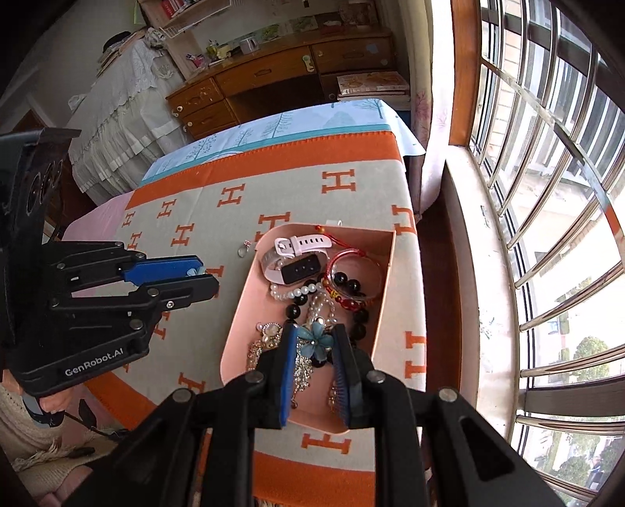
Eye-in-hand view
farther target (the surface at <209, 385>, the surface at <430, 144>) = the surface at <430, 144>
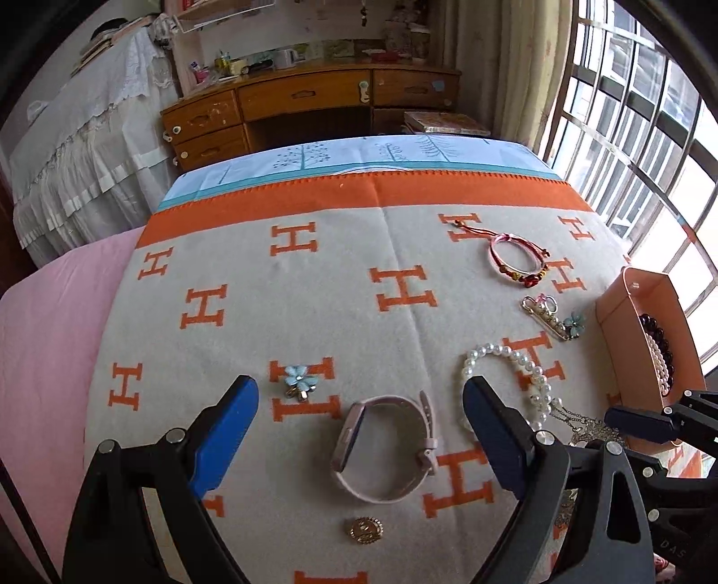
farther target (the surface at <397, 245>, the surface at <291, 174>) = the surface at <291, 174>
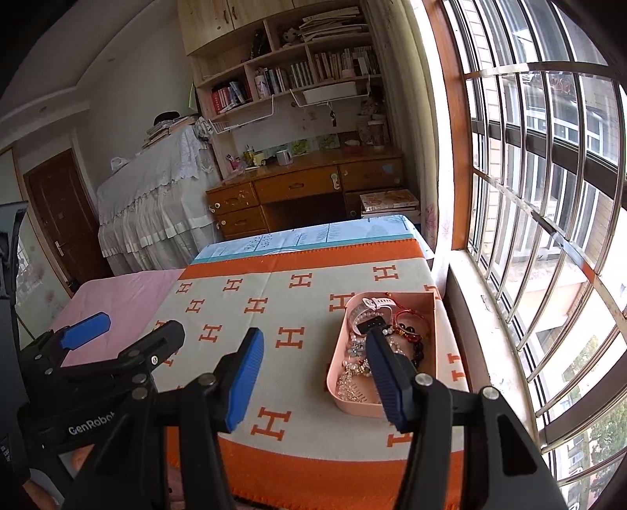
farther target (the surface at <519, 290>, the surface at <182, 215>) = the surface at <182, 215>
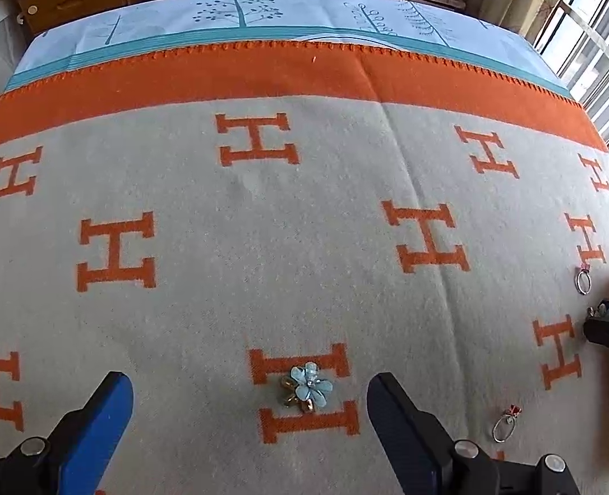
farther target (the surface at <455, 56>, the surface at <38, 427>) = the surface at <455, 56>
